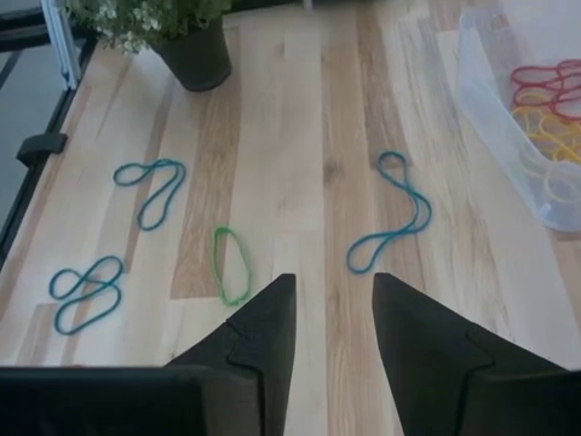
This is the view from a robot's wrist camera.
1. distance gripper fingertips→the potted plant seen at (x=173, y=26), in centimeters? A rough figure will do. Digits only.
34
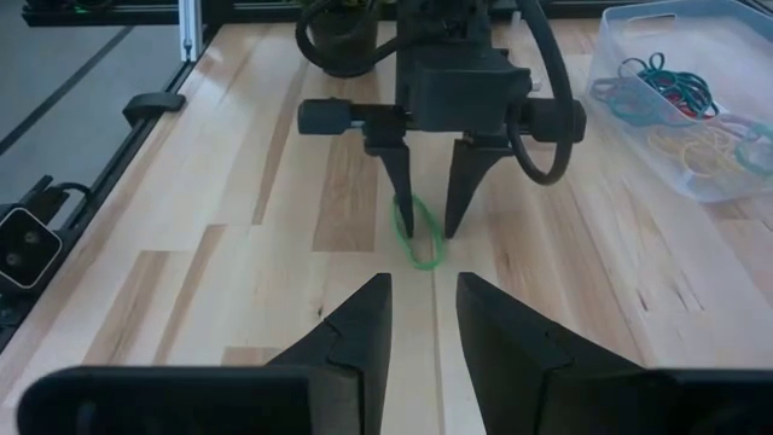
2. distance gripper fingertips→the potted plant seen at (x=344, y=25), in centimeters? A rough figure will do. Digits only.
36
